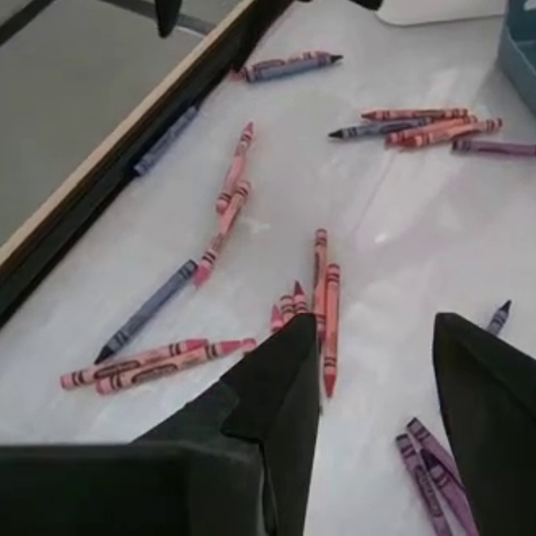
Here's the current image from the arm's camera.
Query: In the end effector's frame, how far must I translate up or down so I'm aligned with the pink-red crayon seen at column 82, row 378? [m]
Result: Down by 0.132 m
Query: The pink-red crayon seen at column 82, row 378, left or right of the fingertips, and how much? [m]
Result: Left by 0.163 m
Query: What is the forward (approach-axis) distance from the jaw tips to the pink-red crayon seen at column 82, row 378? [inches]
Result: 7.2 in
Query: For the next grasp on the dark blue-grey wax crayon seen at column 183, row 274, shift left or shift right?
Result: Left
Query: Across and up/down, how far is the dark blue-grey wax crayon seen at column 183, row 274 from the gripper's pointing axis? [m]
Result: Left by 0.111 m / down by 0.087 m
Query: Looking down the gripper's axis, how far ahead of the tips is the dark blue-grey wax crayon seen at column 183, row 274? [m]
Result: 0.241 m
